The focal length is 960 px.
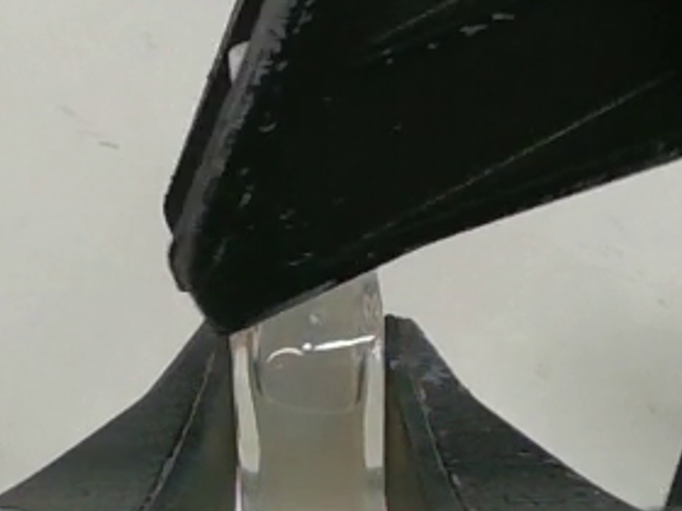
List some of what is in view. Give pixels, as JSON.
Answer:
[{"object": "small clear bottle", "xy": [315, 446]}]

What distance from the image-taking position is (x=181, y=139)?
0.657 m

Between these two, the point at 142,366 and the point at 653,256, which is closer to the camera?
the point at 142,366

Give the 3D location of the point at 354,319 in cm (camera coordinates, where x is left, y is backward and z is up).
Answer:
(-0.2, -12.5, -0.8)

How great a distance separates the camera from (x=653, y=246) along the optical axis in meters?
0.649

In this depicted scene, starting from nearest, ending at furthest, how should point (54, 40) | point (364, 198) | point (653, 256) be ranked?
point (364, 198) < point (653, 256) < point (54, 40)

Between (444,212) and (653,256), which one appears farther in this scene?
(653,256)

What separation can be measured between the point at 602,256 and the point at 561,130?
54.8 cm

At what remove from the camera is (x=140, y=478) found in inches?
3.37

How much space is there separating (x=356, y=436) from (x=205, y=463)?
0.117 ft

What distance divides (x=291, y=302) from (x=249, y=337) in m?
0.011

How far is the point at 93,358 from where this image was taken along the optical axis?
556 millimetres

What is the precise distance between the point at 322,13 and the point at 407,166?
2.1 cm

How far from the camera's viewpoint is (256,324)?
12.0 centimetres

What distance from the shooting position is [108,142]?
0.649 meters

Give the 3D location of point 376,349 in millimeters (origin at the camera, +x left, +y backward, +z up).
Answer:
(-5, -125, -12)

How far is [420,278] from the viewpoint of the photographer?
61.3 centimetres

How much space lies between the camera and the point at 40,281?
581 millimetres
